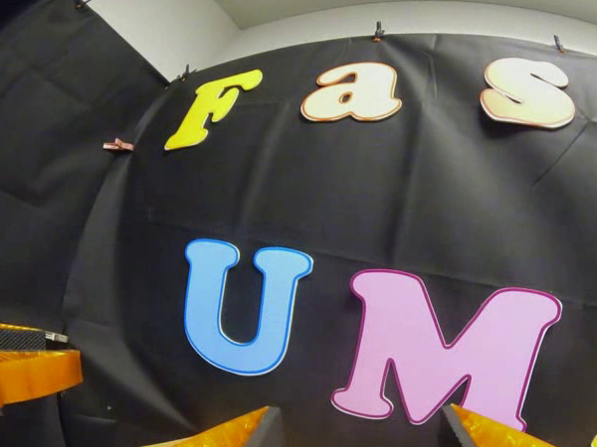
> Looking at this photo, what's the depth of pixel column 456, row 304?
Looks like 448 millimetres.
> Distance of pixel column 254, row 396 from the lens?
Looks like 596 millimetres.
> What is the distance between pixel column 137, row 152 and pixel column 144, row 403, measured point to point?
Roughly 694 millimetres in a straight line.
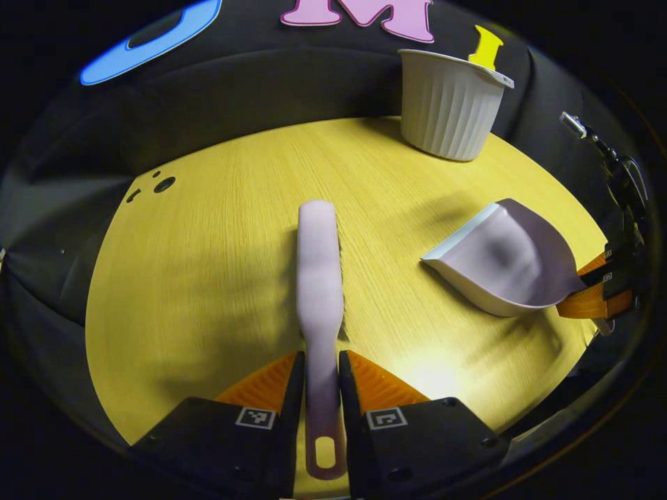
> Looking at this photo, what's the depth of pixel column 374, row 156?
Looks like 342 millimetres.
> Distance of pixel column 387, row 194 from the lens?
Looks like 286 millimetres.
> What is the distance between pixel column 433, row 355 and pixel column 439, row 354, measured point to point?
Roughly 7 millimetres in a straight line.
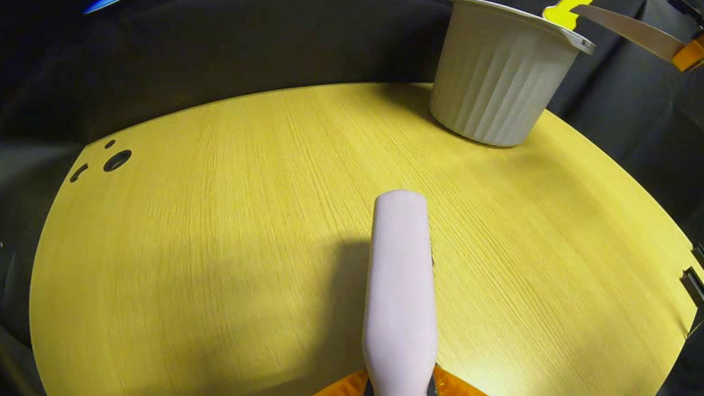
> Looking at this photo, what's the depth of pixel column 366, row 39?
Looks like 353 millimetres.
> Distance of pixel column 646, row 289 from the lens?
Looks like 189 millimetres.
> What is the distance between pixel column 583, row 126 and pixel column 627, row 290, measured point to point?
Roughly 753 millimetres in a straight line.
